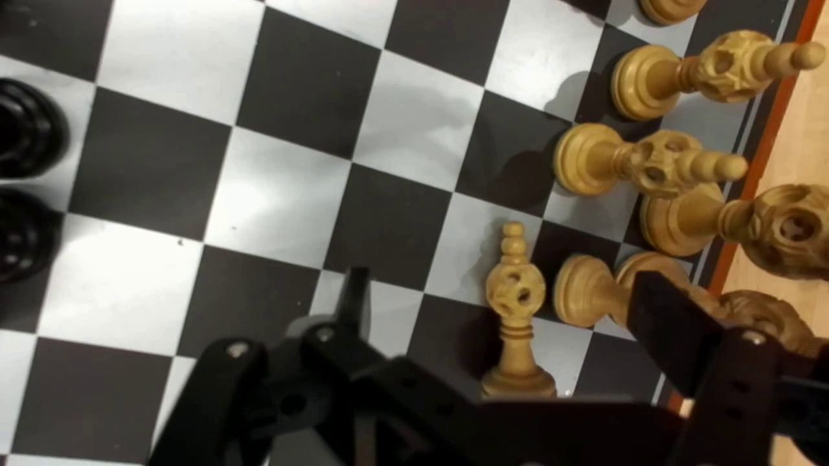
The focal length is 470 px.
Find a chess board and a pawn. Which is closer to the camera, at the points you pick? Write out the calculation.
Chess board: pixel (315, 136), depth ~ 16.0 cm
Pawn: pixel (666, 164), depth ~ 14.0 cm
Comparison: 14.0 < 16.0
Closer to the camera: pawn
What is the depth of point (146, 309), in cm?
15.5
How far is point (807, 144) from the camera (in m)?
0.25
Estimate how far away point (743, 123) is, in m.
0.21
